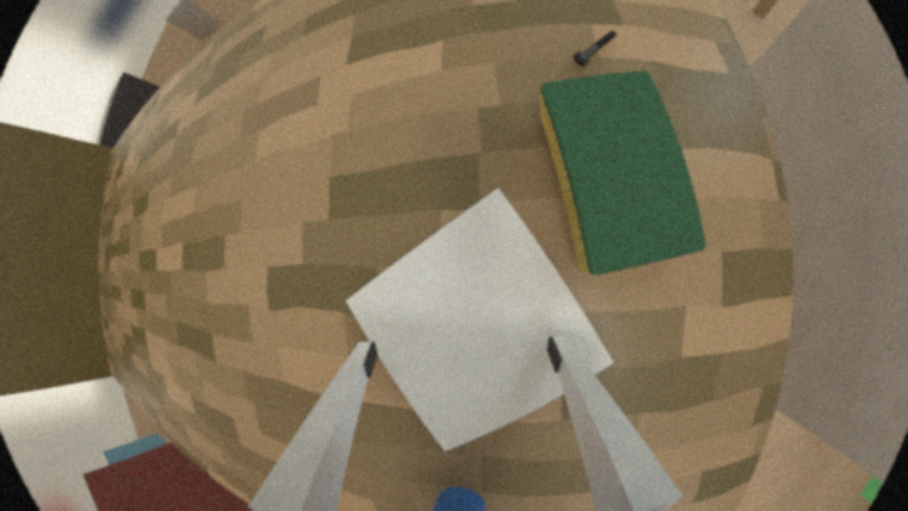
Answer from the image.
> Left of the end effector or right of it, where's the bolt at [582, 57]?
Right.
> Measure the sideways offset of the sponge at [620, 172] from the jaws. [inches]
Right: 2.5 inches.
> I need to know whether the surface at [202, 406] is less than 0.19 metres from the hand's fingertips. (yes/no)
No.
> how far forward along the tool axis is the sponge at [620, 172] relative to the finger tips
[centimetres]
0.9 centimetres.
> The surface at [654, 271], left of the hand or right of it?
Right.
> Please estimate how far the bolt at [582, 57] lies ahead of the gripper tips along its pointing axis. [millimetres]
59 millimetres.
